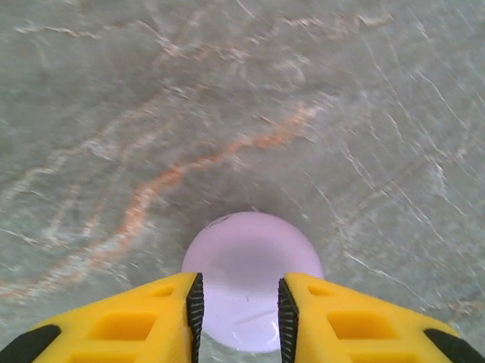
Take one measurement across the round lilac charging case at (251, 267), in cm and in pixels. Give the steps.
Real size ≈ 4.7 cm
Edge pixels: (209, 335), (282, 220)
Apparent size = √((282 - 209)² + (335 - 220)²) = 136 px
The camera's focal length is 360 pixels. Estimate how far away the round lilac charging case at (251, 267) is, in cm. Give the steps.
Depth = focal length · real size / apparent size = 360 · 4.7 / 136 = 12.4 cm
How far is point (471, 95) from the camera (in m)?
0.157
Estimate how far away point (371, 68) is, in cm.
15.2
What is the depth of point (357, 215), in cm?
14.8
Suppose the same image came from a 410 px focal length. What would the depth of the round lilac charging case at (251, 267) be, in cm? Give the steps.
Depth = focal length · real size / apparent size = 410 · 4.7 / 136 = 14.2 cm
